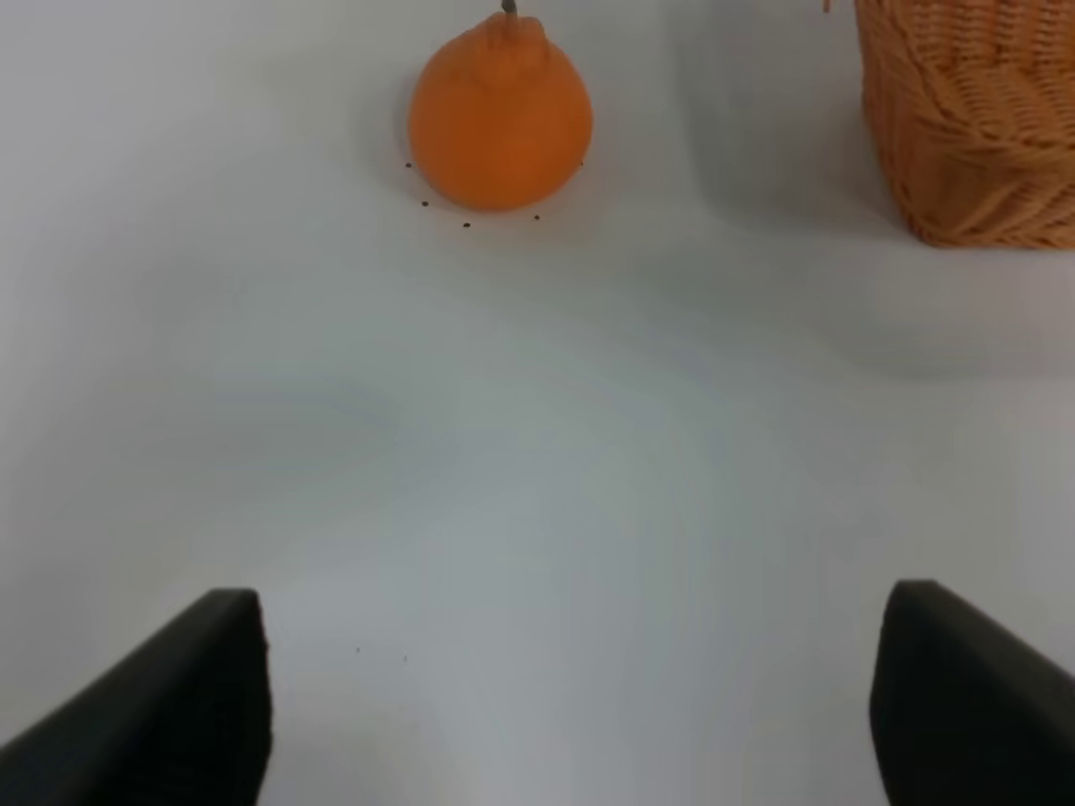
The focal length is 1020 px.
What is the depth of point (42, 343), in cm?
43.2
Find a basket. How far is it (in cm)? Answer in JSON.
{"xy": [968, 126], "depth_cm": 39.7}
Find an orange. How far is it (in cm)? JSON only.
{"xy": [501, 120], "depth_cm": 43.9}
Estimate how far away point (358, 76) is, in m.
0.53
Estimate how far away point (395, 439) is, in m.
0.41
